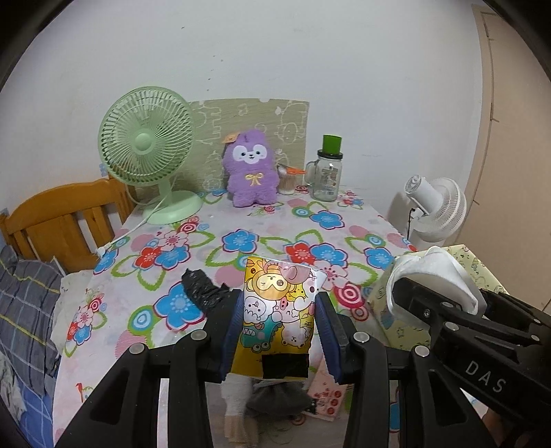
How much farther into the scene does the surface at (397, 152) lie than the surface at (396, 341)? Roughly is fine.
48 cm
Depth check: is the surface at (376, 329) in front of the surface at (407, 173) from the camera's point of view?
yes
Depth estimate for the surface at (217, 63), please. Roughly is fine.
42 cm
